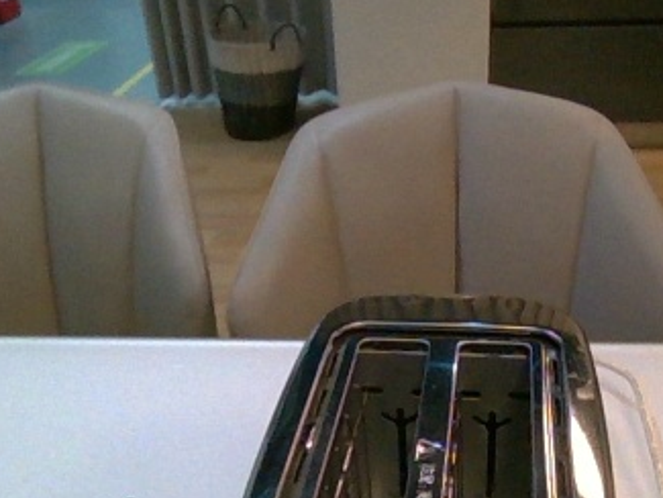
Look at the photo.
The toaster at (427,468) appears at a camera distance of 33.4 cm.
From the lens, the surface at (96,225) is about 99.6 cm away.
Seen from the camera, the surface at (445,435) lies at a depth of 35.2 cm.
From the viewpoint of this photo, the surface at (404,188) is 92.5 cm away.
